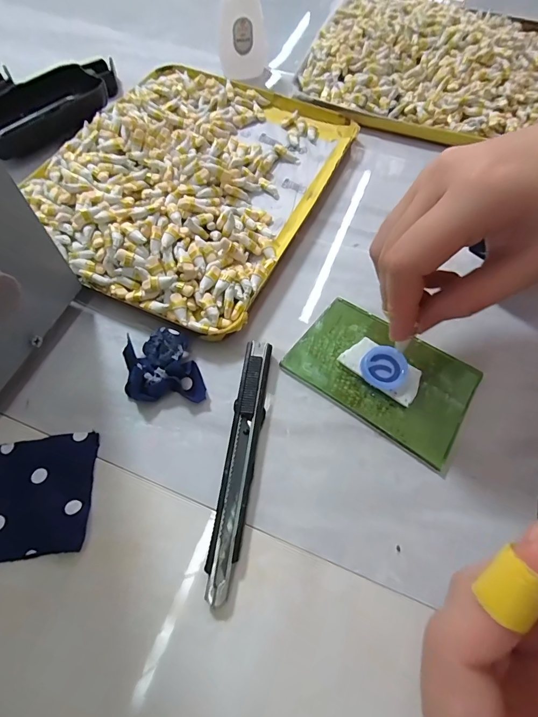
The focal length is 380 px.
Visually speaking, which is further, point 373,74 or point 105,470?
point 373,74

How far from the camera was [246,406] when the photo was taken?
0.21 metres

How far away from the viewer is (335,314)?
244 mm

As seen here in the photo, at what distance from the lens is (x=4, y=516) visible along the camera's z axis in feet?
0.62

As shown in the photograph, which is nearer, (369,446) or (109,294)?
(369,446)

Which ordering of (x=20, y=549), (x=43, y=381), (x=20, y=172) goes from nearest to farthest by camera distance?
1. (x=20, y=549)
2. (x=43, y=381)
3. (x=20, y=172)

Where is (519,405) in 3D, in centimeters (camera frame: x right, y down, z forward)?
(14.9, 2.8, 22.5)

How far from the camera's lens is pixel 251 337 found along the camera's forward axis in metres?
0.24

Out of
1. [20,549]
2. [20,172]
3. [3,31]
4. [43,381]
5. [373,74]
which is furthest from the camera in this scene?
[3,31]

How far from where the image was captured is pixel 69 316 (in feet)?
0.80

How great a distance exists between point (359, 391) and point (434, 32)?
383 millimetres

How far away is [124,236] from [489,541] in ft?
0.88

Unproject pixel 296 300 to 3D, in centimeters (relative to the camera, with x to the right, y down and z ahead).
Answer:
(1.8, -3.9, 25.5)

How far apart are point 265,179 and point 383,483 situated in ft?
0.78

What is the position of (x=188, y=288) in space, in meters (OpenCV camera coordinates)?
(-0.051, -0.044, 0.237)

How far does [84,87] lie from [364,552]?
1.336 feet

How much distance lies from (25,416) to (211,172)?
207mm

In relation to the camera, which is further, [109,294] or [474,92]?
[474,92]

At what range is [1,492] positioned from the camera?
0.633 feet

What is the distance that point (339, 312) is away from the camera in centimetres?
24.6

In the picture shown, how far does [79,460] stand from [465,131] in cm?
37.9

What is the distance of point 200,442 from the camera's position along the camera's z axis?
0.21 metres

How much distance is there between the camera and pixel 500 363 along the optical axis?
23.7 centimetres
